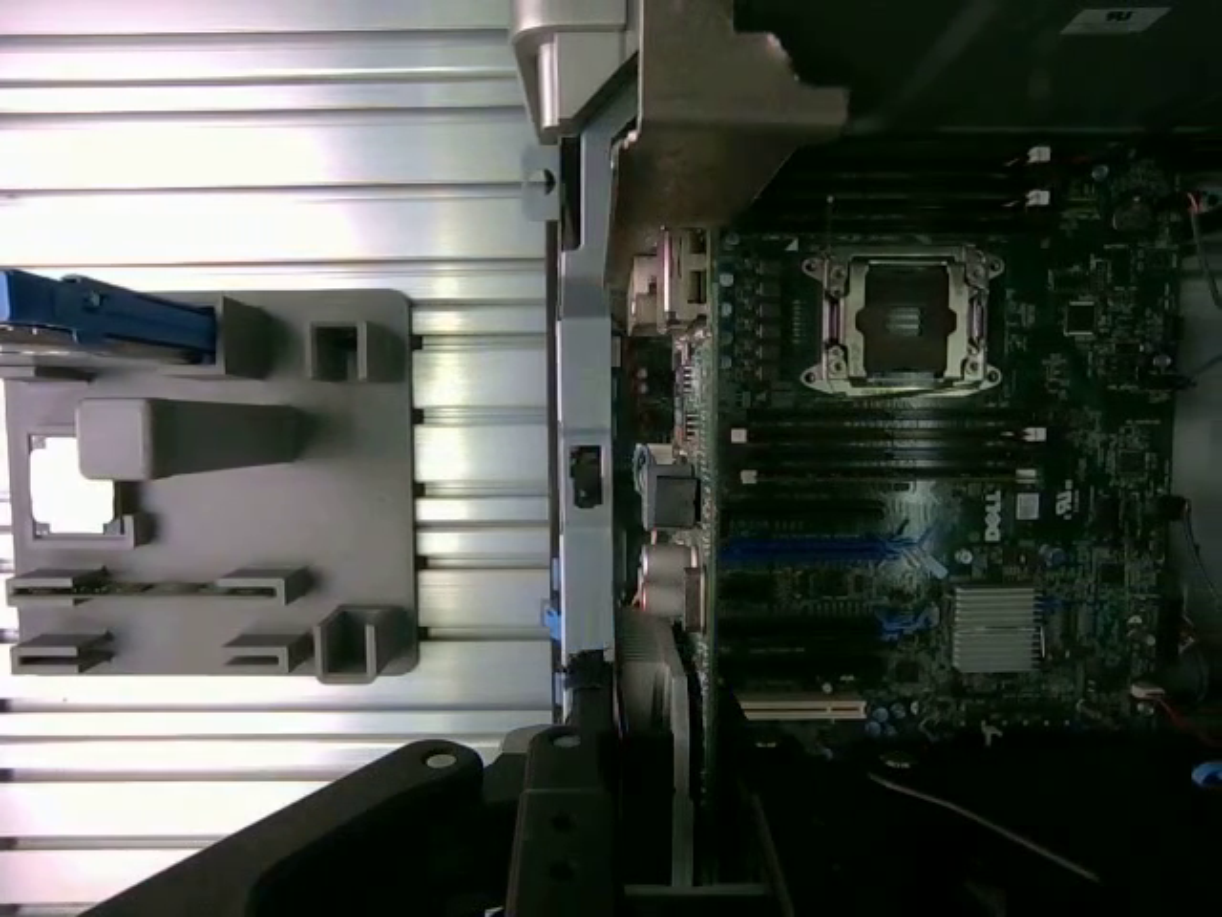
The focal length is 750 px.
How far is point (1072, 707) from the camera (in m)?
0.40
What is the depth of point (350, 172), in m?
0.40
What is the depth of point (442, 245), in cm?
39.9
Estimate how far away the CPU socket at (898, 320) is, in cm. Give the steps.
True span ~ 8.2 cm
Edges: (823, 320), (986, 320)
Span in the image = 986 - 823 = 163 px
Depth = focal length * true span / span in the image = 750 * 8.2 / 163 = 37.7 cm
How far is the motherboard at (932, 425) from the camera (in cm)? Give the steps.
True span ~ 26.1 cm
Edges: (922, 231), (949, 733)
Span in the image = sqrt((949 - 922)**2 + (733 - 231)**2) = 503 px
Depth = focal length * true span / span in the image = 750 * 26.1 / 503 = 38.9 cm
